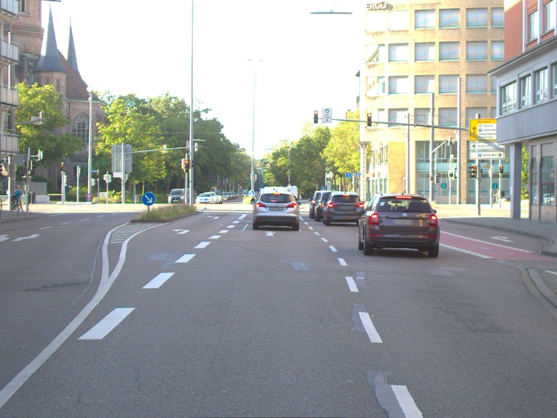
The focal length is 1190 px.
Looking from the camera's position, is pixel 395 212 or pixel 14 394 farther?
pixel 395 212

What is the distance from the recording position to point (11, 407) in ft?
28.4

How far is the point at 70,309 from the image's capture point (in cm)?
1526

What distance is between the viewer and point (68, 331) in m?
13.0

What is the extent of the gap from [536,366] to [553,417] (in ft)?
9.03

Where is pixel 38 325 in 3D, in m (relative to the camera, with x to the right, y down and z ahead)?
(-2.71, 1.30, 13.43)

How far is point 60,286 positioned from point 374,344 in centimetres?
775

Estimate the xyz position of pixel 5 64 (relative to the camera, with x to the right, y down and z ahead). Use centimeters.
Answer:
(-1669, -879, 7283)

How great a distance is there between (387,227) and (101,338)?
48.7 feet

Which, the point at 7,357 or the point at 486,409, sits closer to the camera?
the point at 486,409

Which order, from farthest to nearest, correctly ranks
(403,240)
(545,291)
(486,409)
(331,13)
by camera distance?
(331,13)
(403,240)
(545,291)
(486,409)

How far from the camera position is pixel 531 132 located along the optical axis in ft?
195

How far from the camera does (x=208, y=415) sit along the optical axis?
818cm

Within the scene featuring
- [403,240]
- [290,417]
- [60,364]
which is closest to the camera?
[290,417]

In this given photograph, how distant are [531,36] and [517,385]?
53720 mm

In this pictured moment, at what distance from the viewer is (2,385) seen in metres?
9.55

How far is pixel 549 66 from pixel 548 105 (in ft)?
5.95

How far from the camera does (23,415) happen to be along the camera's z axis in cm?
832

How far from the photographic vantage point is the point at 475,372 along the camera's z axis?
10.5 meters

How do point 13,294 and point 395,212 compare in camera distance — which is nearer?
point 13,294

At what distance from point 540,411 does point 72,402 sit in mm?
3428

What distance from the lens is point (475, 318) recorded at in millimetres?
15137

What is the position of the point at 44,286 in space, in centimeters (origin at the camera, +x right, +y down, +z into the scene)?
(-365, 120, 1855)
